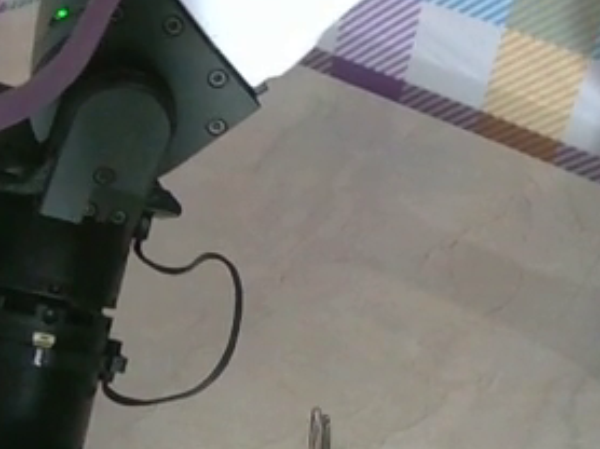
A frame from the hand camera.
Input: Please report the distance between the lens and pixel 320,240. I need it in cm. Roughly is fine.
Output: 61 cm
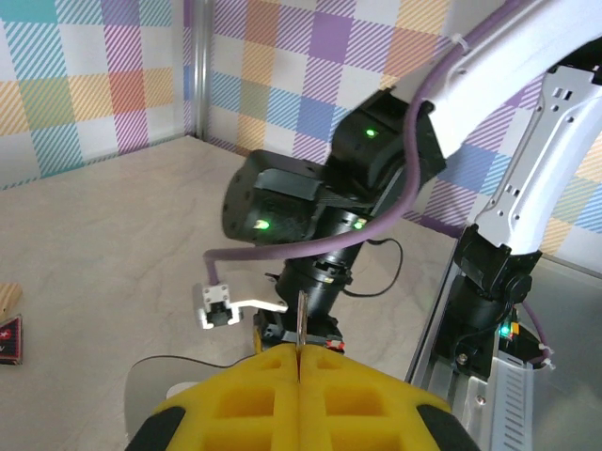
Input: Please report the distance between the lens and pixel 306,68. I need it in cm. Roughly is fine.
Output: 83 cm
